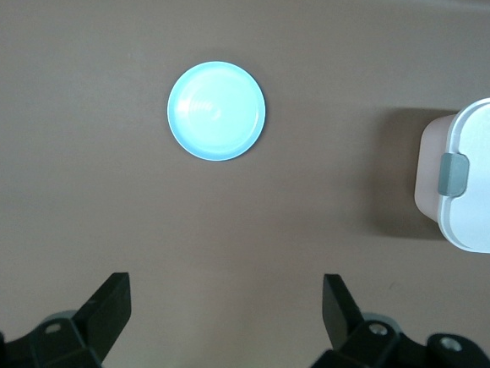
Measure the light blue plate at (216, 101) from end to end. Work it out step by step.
True size: about 18.4 cm
Opposite edges: (216, 62), (216, 160)
Size in the image = 160 - 62 = 98 px
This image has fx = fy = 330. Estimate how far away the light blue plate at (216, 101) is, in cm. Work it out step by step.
Depth = focal length * true size / size in the image = 330 * 18.4 / 98 = 62.0 cm
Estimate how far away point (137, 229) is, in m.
0.665
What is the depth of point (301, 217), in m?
0.657
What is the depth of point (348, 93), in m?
0.628
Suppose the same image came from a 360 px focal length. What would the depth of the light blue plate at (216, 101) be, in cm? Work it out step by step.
Depth = focal length * true size / size in the image = 360 * 18.4 / 98 = 67.6 cm
